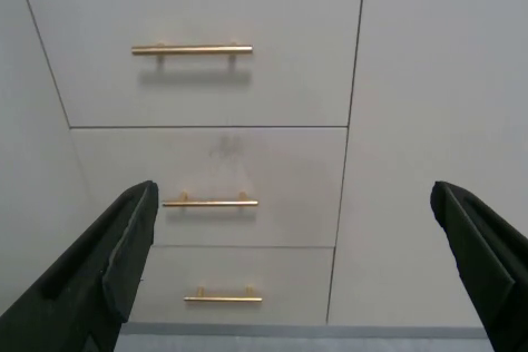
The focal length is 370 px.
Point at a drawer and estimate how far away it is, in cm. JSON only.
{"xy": [277, 165], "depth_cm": 57.4}
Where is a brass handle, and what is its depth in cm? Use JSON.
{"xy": [201, 299], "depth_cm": 74.7}
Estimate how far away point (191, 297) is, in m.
0.75
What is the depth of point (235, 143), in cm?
55.0
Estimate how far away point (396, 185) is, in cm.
59.7
